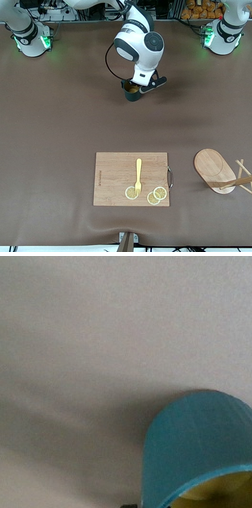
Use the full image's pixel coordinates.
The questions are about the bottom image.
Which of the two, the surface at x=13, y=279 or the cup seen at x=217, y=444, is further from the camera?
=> the surface at x=13, y=279
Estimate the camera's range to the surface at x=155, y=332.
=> 0.209 m
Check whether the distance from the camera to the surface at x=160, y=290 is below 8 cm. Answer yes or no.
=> no
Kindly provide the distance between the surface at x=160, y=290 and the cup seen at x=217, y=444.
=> 0.097 m
